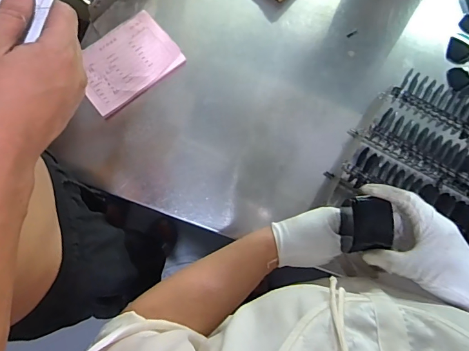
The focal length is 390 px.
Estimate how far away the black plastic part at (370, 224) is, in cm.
42.5
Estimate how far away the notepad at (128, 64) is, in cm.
67.0
